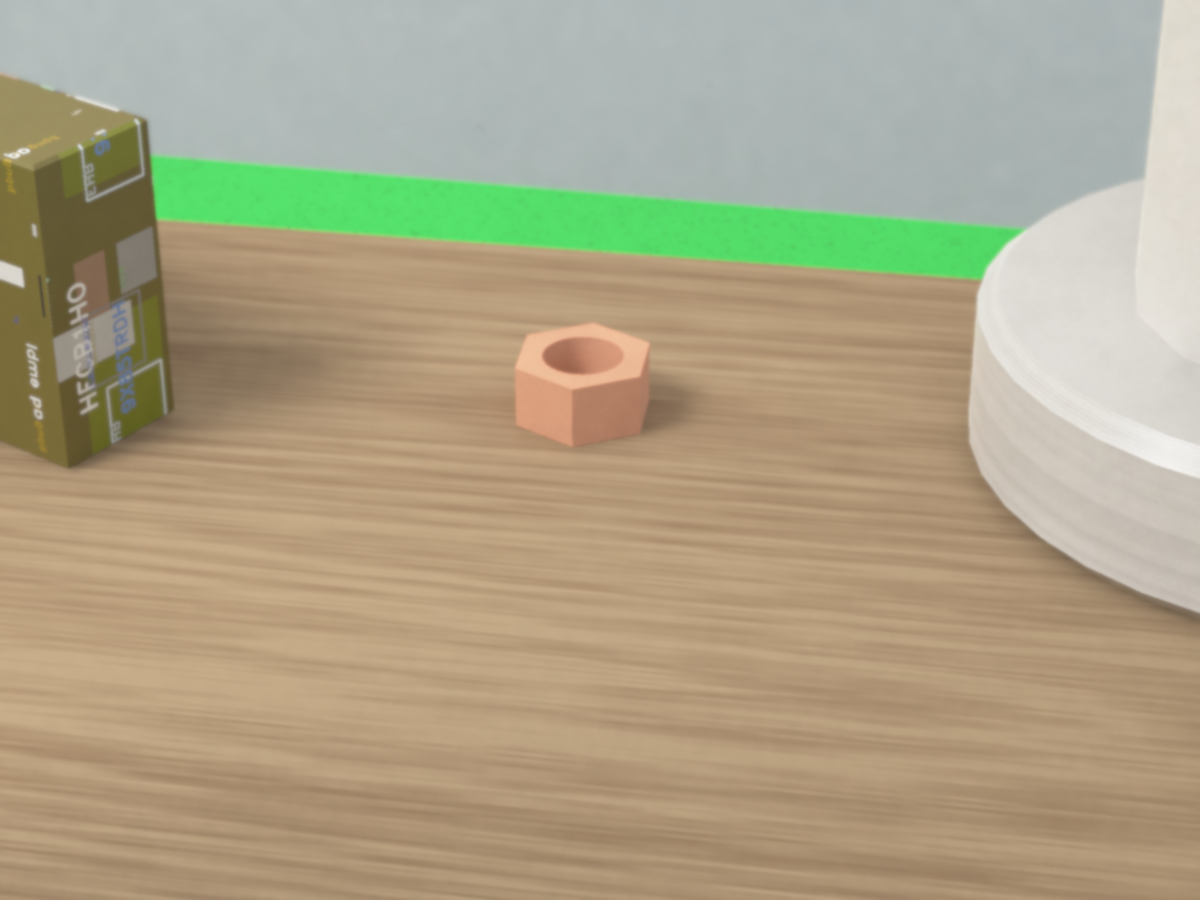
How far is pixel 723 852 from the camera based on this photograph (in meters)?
0.431

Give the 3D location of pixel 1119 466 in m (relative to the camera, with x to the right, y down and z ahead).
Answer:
(0.094, 0.003, 0.484)

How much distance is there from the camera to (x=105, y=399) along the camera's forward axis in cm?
54.0

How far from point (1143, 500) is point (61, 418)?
8.30 inches

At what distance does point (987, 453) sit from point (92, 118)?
18.7 cm

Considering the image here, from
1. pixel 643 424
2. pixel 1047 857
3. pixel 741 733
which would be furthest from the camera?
pixel 643 424

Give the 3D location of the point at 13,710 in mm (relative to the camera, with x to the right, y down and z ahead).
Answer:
(-102, 45, 466)

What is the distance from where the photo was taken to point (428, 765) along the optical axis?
0.451 metres

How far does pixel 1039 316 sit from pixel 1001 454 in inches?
1.10

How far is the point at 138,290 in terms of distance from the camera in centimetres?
53.8

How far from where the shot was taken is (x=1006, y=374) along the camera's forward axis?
1.667 ft

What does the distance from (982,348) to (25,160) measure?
0.614 ft

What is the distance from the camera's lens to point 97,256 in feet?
1.725

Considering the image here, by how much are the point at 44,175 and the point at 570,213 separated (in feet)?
0.555

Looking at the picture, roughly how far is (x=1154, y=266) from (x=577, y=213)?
0.177 m

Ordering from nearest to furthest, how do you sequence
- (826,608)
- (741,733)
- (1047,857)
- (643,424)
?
(1047,857) → (741,733) → (826,608) → (643,424)

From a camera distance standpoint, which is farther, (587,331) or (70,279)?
(587,331)

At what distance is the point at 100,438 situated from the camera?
542 mm

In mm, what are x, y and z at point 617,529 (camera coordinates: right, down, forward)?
(3, 15, 518)

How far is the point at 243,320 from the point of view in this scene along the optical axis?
0.595m

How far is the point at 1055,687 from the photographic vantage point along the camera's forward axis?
0.471 meters
